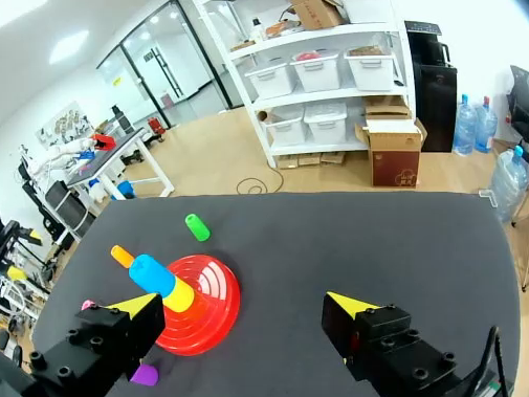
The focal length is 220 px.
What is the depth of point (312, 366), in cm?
21.1
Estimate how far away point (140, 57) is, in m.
3.079
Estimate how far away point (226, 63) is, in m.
1.239
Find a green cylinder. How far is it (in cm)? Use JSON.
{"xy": [198, 228], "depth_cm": 40.5}
